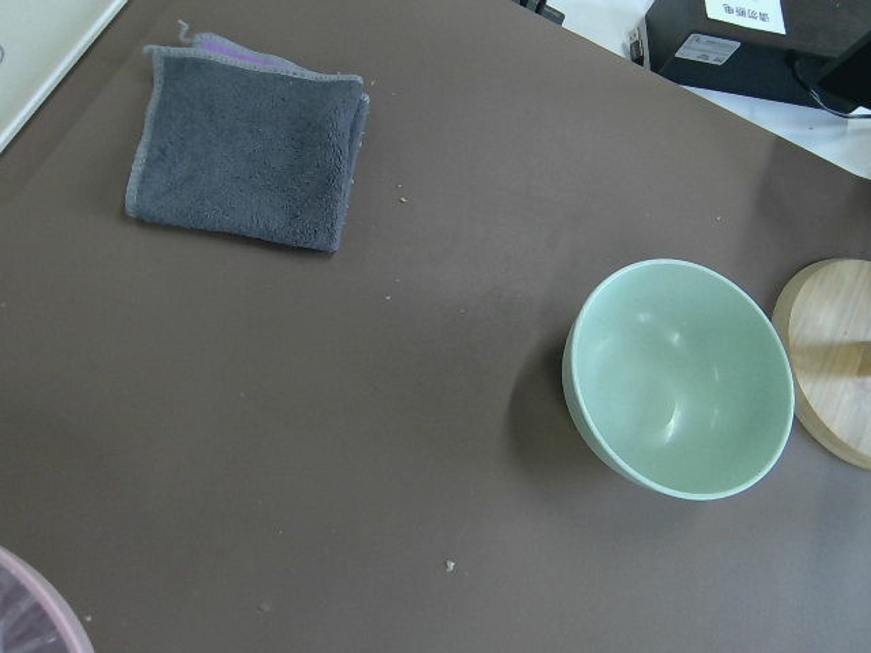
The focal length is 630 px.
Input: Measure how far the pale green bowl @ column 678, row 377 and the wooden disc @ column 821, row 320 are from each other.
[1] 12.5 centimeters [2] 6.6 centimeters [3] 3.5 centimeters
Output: 1
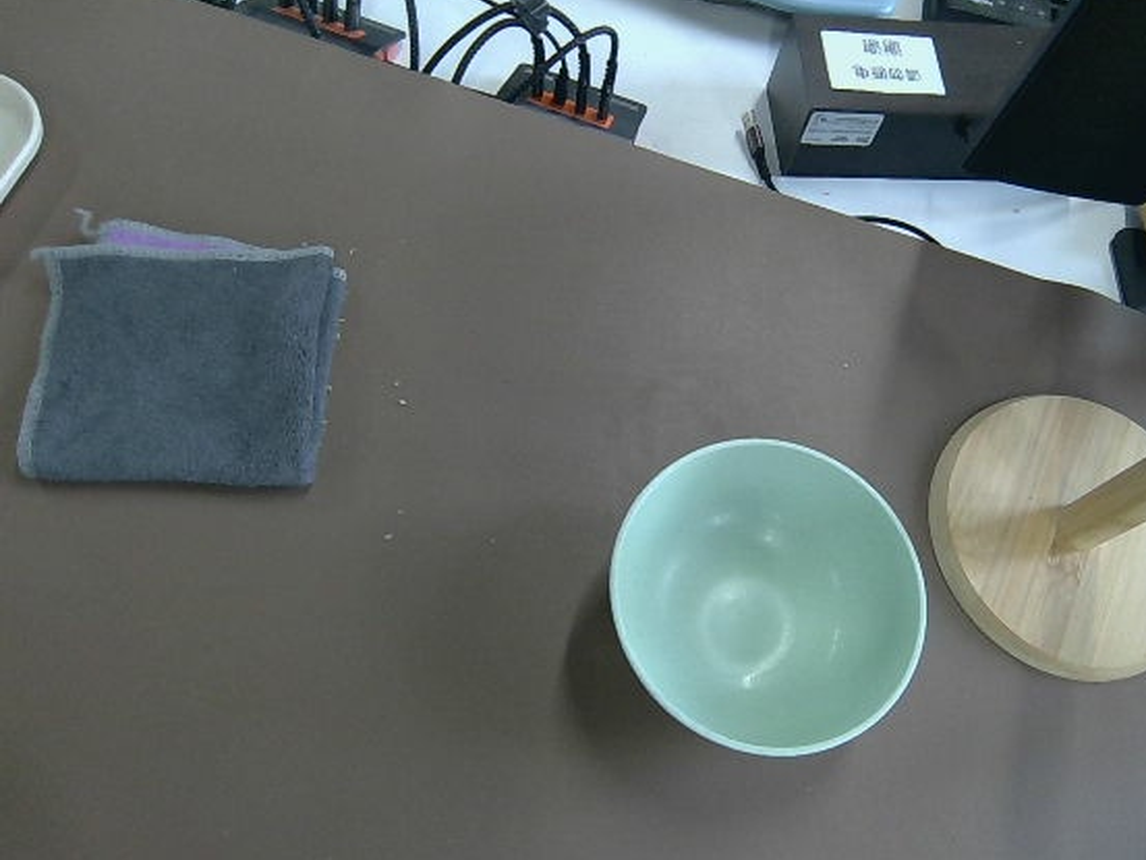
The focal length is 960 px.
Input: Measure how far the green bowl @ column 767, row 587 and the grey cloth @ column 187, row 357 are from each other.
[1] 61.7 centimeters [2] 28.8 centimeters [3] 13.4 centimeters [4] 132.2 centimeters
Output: 2
